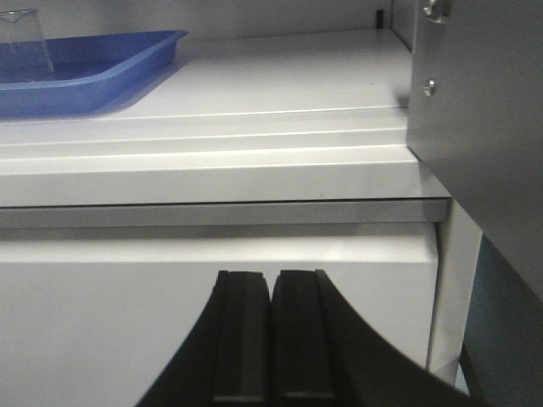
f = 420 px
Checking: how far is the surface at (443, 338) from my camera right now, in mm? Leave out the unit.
293

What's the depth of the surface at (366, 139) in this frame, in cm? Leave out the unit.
26.2

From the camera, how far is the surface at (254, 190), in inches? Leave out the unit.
9.9

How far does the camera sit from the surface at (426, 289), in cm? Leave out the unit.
27.3

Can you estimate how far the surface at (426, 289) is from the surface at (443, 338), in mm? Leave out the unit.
48

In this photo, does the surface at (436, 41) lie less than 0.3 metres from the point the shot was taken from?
yep

